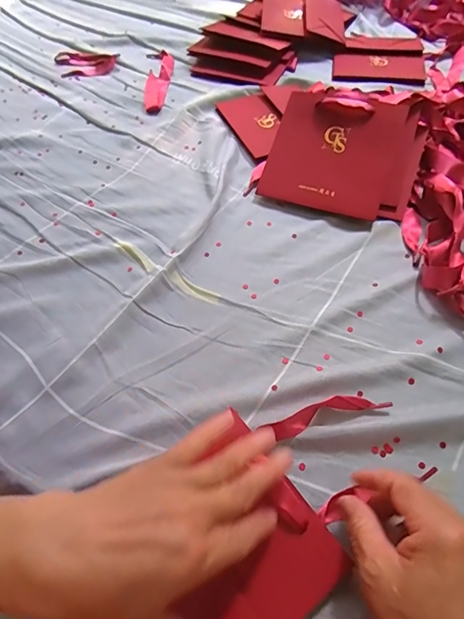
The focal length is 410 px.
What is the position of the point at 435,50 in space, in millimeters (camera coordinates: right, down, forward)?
(346, -440, 695)

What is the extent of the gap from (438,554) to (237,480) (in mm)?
117

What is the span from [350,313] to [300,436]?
133 mm

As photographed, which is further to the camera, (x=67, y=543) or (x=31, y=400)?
(x=31, y=400)

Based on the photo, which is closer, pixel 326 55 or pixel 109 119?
pixel 109 119

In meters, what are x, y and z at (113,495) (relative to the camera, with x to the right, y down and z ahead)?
(-0.066, 0.103, 0.227)

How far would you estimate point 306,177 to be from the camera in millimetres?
479

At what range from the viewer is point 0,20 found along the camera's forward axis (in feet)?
2.680

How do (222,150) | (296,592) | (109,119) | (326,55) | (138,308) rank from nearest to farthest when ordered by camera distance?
(296,592)
(138,308)
(222,150)
(109,119)
(326,55)

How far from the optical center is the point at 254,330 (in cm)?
38.8

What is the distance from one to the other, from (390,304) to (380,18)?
2.246ft

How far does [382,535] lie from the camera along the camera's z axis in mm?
255

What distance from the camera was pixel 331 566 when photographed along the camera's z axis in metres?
0.273

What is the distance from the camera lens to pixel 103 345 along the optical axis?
381 mm

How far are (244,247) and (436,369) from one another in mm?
224

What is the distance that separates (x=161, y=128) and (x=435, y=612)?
592 mm

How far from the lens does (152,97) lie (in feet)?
2.059

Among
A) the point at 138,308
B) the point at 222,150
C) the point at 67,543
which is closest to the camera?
the point at 67,543

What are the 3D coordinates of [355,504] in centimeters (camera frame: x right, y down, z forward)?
(8.4, 13.2, 27.8)

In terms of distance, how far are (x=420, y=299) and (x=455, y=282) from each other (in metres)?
0.035

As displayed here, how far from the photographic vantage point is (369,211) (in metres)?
0.463

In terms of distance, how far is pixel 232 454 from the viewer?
0.894 ft

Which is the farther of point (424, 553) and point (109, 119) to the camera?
point (109, 119)
